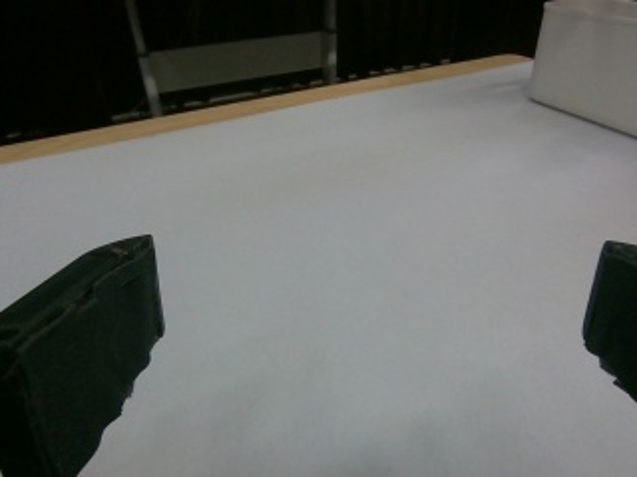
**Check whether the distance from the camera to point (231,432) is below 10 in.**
yes

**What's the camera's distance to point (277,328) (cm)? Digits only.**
21.6

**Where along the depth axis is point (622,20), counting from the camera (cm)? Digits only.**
36.1

